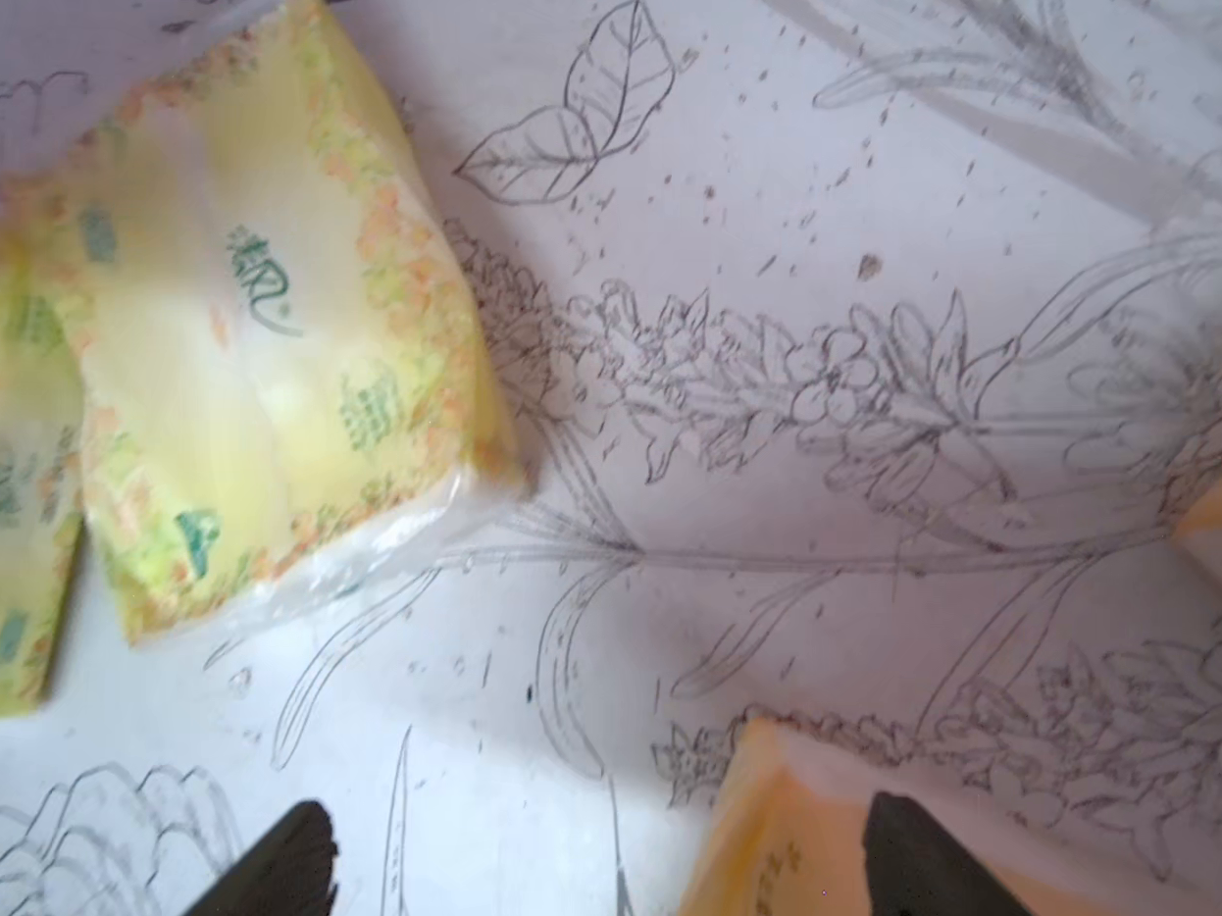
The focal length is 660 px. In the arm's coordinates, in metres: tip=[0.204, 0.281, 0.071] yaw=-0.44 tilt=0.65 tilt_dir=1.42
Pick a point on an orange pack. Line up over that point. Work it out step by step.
Orange pack: at (778, 906)
Where the gripper would land: (662, 735)
Error right in the image ≈ 0.025 m
Error up in the image ≈ -0.015 m
Image right, in the arm's axes = (cos(yaw), sin(yaw)) = (cos(-0.44), sin(-0.44)) = (0.905, -0.426)
Image up, in the arm's axes = (-sin(yaw), cos(yaw)) = (0.426, 0.905)
Move = error right * image right + error up * image up = 0.025 * (0.905, -0.426) + (-0.015) * (0.426, 0.905) = (0.016, -0.024) m
New position = tip + move = (0.204, 0.281) + (0.016, -0.024) = (0.220, 0.257) m
Length of the move = sqrt(0.016^2 + (-0.024)^2) = 0.029 m
Lined up before the move (within 0.02 m)? 0.029 >= 0.02, so no
